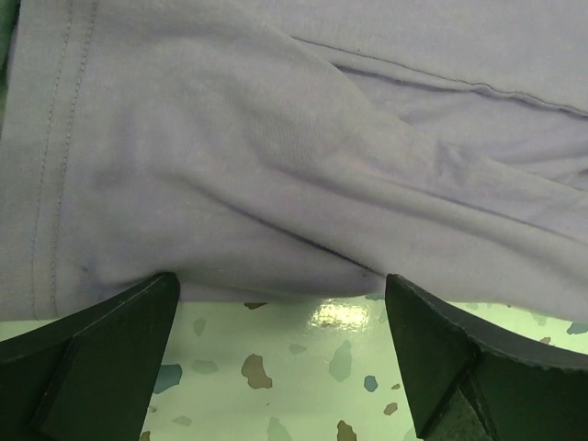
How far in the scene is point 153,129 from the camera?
144 millimetres

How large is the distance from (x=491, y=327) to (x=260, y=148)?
0.11m

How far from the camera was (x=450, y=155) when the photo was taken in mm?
186

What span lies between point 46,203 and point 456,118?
0.19m

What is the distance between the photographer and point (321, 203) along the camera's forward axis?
0.17 m

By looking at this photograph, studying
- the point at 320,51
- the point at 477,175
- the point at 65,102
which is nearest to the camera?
the point at 65,102

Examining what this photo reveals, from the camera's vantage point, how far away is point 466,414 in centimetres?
7.9

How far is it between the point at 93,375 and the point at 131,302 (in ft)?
0.08

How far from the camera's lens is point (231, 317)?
0.16 metres

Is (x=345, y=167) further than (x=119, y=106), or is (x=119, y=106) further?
(x=345, y=167)

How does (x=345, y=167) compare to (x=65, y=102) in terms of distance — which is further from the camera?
(x=345, y=167)

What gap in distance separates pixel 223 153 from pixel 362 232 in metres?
0.07

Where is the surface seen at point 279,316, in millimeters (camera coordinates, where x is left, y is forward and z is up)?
(9, 167, -43)

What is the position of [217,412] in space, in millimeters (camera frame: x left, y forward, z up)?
(38, 162, -86)

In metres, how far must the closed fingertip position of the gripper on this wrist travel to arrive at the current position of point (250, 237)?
0.03

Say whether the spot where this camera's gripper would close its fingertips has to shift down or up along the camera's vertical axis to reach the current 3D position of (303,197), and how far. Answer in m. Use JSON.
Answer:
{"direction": "up", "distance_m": 0.037}

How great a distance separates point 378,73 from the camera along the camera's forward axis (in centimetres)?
17.0

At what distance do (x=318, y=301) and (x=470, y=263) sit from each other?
0.295ft

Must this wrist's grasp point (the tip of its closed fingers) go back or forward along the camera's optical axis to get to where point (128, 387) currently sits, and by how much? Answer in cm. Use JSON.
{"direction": "back", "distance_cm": 4.3}

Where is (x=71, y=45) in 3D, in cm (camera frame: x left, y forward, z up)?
(8.6, 13.3, 6.7)

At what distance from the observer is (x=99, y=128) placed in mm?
138

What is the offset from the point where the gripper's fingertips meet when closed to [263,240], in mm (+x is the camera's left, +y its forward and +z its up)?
(8, 13, 17)

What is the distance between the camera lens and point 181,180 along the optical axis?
0.15 meters

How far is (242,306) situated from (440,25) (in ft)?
0.55

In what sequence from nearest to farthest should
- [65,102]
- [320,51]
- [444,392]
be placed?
[444,392]
[65,102]
[320,51]

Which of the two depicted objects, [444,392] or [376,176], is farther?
[376,176]

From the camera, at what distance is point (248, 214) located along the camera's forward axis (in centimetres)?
15.8
